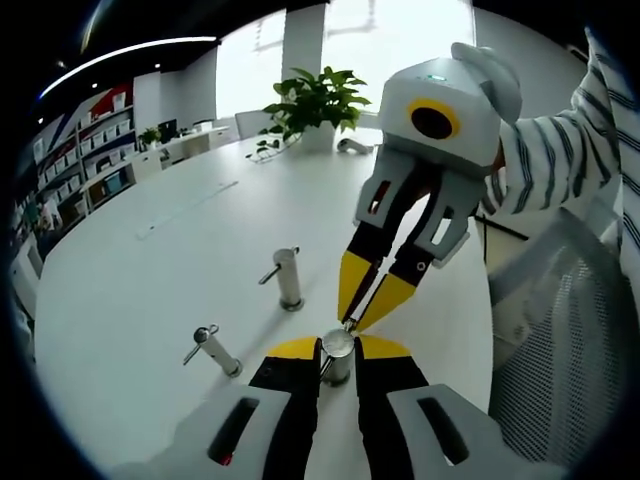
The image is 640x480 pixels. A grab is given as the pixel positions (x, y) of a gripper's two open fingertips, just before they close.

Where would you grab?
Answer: [[240, 296], [321, 267]]

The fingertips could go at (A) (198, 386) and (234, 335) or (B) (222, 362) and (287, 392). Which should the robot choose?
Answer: A

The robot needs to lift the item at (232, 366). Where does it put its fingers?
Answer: [[191, 340], [244, 376]]

